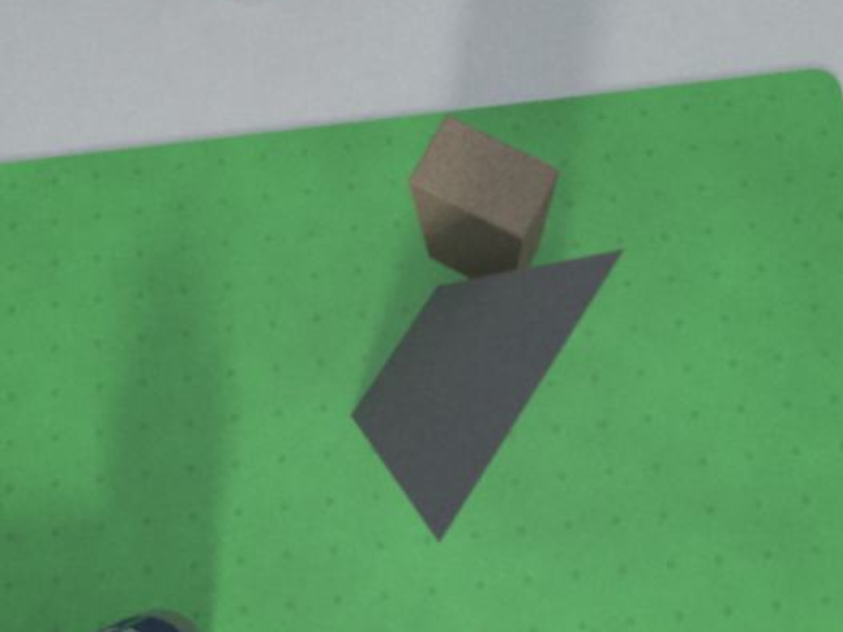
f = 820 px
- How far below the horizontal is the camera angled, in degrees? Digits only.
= 80
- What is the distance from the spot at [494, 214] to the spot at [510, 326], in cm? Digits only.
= 5.9
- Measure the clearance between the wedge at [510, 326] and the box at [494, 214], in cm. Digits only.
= 0.9
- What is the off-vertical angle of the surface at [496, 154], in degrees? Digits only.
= 90
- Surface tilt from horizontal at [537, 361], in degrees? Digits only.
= 73
